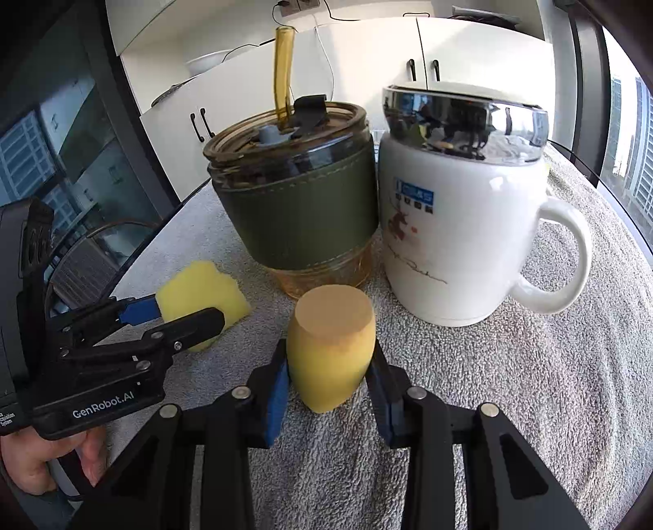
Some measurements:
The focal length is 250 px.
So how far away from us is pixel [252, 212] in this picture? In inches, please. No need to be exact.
Roughly 4 in
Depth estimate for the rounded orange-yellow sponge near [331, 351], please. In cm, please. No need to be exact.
Roughly 9 cm
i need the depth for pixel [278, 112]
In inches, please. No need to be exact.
Roughly 4 in
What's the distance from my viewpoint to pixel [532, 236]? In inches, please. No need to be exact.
Roughly 3 in
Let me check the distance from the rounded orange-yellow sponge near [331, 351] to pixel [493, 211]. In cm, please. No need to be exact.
Roughly 8 cm
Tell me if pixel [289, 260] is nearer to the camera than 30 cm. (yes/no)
Yes
